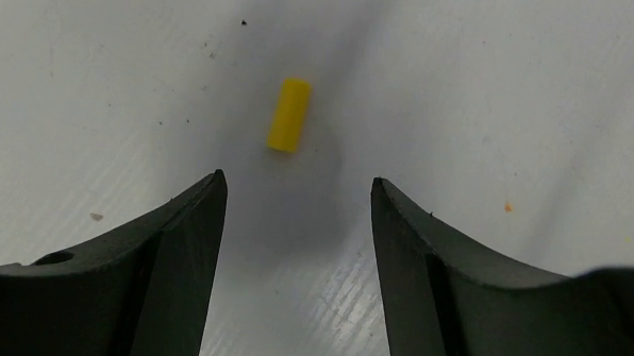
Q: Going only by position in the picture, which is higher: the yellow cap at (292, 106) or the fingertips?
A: The yellow cap at (292, 106) is higher in the picture.
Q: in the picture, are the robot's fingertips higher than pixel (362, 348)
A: Yes.
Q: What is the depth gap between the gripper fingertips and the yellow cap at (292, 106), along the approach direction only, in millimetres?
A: The yellow cap at (292, 106): 41 millimetres.
